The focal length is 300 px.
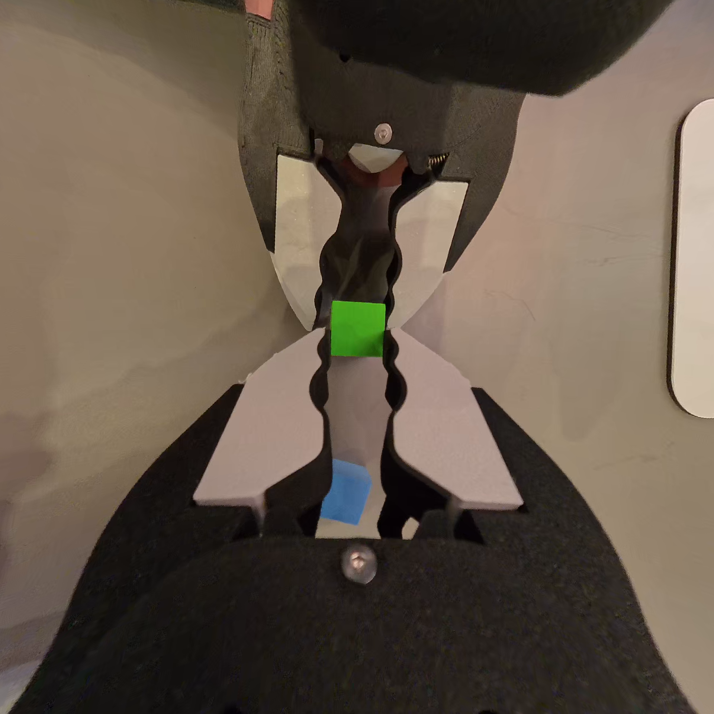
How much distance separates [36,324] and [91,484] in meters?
0.096

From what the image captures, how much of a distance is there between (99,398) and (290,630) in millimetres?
191

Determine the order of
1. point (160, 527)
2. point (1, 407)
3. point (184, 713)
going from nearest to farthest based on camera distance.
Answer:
point (184, 713) → point (160, 527) → point (1, 407)

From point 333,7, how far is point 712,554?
376 millimetres

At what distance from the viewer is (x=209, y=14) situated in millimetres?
177

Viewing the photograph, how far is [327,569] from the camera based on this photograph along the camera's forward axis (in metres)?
0.049

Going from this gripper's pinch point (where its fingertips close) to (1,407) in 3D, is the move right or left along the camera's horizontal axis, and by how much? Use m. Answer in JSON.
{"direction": "left", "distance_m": 0.198}

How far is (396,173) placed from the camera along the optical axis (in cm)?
16.8

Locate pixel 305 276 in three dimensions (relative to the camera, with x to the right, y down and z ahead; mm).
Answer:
(-25, -39, 145)

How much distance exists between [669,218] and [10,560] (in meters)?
0.472

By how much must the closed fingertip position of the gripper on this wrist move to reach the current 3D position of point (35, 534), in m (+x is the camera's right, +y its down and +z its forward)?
(-0.182, 0.111, 0.026)

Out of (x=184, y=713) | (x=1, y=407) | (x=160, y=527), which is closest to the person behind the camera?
(x=184, y=713)

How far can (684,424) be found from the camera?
0.218m

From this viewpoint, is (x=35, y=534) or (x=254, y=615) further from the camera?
(x=35, y=534)

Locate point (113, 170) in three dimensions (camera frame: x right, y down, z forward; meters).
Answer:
(-0.140, -0.107, 0.172)

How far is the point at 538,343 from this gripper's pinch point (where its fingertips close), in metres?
0.138

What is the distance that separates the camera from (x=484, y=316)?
0.657 ft

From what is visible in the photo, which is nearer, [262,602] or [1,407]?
[262,602]

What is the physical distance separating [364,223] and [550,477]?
0.170 metres

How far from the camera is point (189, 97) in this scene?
176mm

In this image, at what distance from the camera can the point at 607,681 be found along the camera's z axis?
0.039 metres

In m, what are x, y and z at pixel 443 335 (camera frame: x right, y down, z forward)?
(0.057, -0.014, 0.197)

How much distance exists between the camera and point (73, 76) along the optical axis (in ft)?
0.553

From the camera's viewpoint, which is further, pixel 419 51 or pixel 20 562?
pixel 20 562

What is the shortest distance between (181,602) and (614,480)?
0.273m

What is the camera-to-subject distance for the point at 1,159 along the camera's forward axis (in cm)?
16.5

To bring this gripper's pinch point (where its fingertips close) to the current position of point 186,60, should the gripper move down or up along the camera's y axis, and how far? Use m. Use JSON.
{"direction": "up", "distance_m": 0.164}
